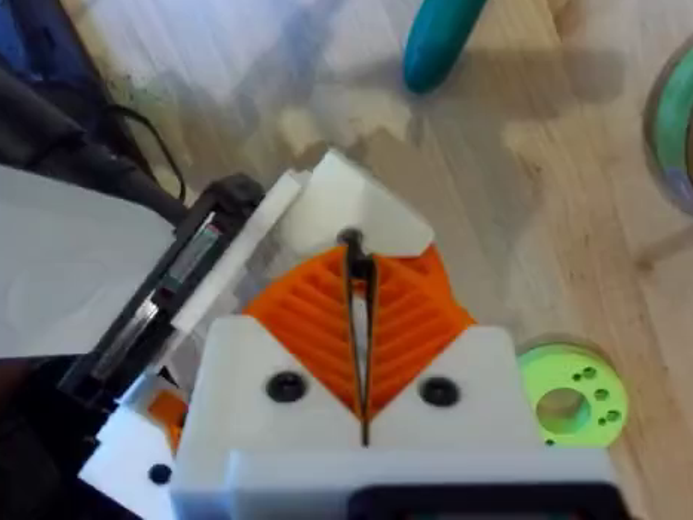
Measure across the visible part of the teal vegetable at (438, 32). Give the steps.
Physical size ≈ 3.2 cm
Endpoints: (414, 20), (463, 45)
Apparent size = √((463 - 414)² + (45 - 20)²) = 55 px
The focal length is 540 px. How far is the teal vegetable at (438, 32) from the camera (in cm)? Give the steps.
Depth = focal length × physical size / apparent size = 540 × 3.2 / 55 = 31.4 cm
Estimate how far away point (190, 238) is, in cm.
19.3
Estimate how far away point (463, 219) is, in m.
0.374
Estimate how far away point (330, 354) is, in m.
0.156
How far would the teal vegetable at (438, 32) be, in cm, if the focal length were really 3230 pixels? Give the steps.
Depth = focal length × physical size / apparent size = 3230 × 3.2 / 55 = 187.9 cm
